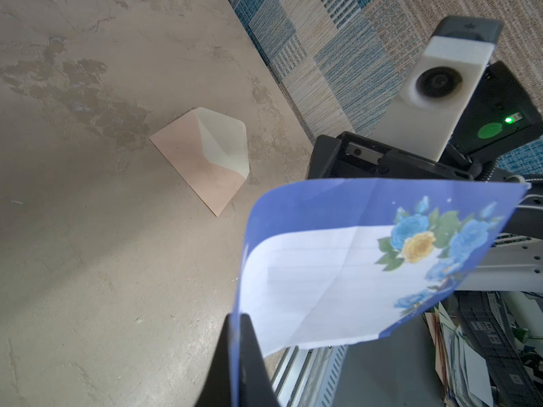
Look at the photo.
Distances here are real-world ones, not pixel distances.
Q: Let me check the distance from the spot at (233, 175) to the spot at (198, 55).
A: About 10.6 inches.
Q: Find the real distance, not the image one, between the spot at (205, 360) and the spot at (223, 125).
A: About 15.0 inches, straight-line.
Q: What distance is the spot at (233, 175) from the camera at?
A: Close to 17.2 inches.
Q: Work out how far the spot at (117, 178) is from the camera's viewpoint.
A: Around 11.0 inches.
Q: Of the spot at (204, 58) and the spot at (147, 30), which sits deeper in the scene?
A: Looks like the spot at (204, 58).
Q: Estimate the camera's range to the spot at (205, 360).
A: 11.6 inches or so.
